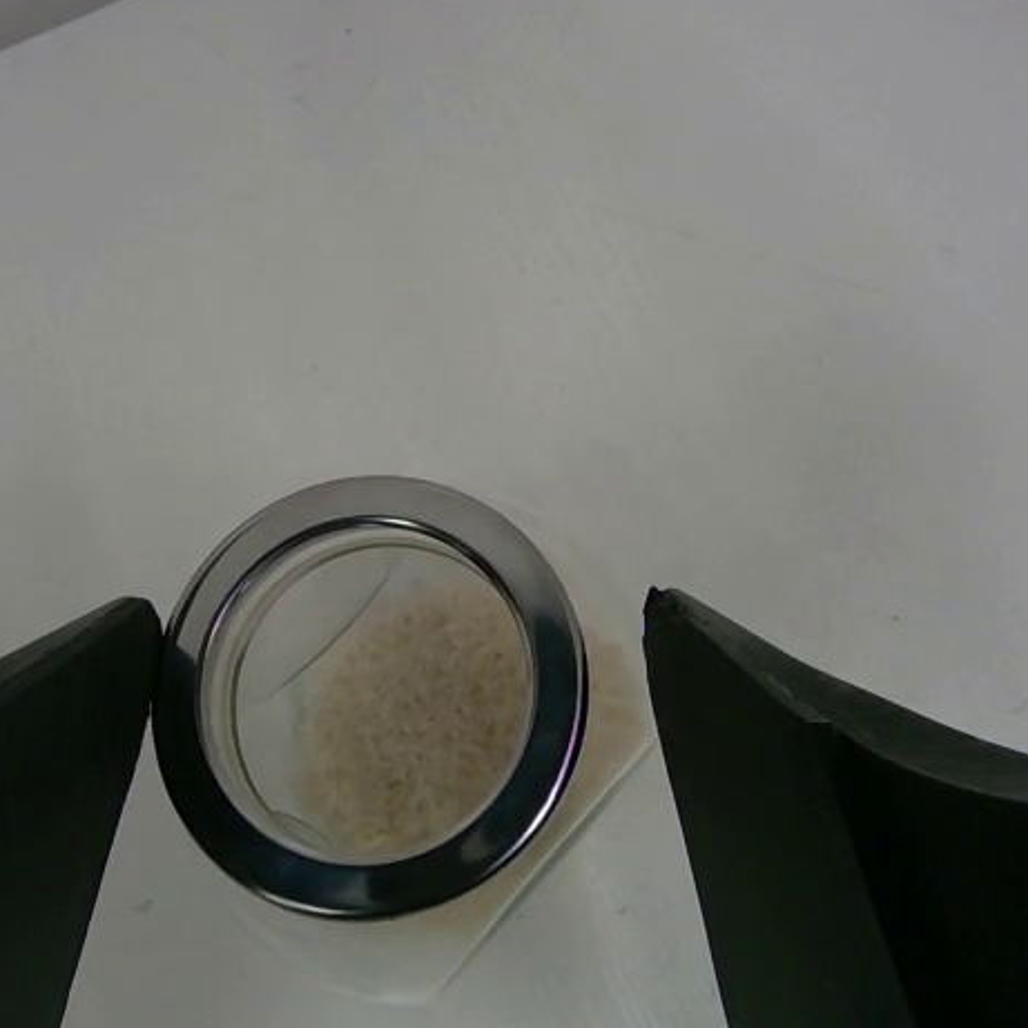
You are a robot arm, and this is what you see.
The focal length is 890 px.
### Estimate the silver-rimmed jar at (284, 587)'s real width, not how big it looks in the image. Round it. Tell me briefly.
roughly 0.06 metres

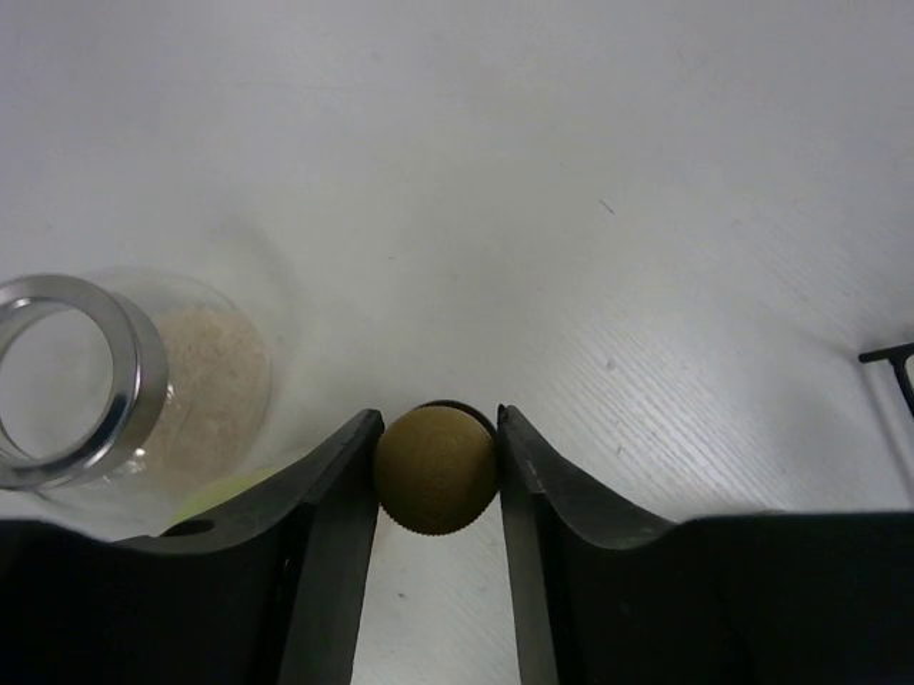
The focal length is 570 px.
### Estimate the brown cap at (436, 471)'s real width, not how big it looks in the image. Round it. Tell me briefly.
roughly 0.03 metres

